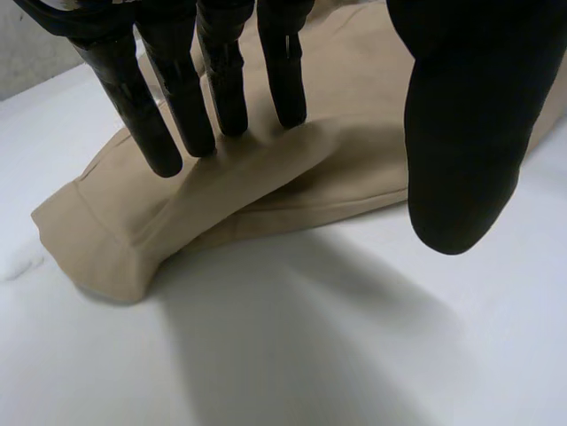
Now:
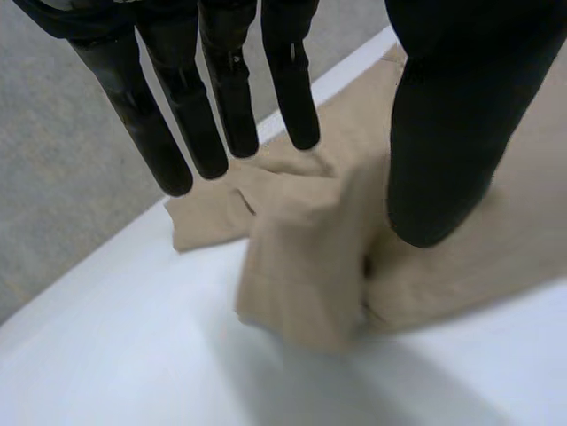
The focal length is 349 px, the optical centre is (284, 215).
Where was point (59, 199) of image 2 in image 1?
out of view
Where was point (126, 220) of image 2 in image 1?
[27, 83]
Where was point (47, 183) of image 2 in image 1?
out of view
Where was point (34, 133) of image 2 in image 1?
out of view
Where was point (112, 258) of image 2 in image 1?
[4, 113]
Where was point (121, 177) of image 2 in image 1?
[23, 34]
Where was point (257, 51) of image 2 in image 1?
out of view
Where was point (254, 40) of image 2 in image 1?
out of view
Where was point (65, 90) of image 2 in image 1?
out of view
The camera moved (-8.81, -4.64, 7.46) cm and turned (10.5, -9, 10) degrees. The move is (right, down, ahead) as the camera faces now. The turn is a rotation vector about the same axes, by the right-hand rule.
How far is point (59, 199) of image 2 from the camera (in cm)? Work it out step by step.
In image 1: out of view, so can't triangulate
Estimated depth ≈ 54.7 cm
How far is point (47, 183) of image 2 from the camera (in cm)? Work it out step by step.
In image 1: out of view, so can't triangulate
Estimated depth ≈ 53.3 cm
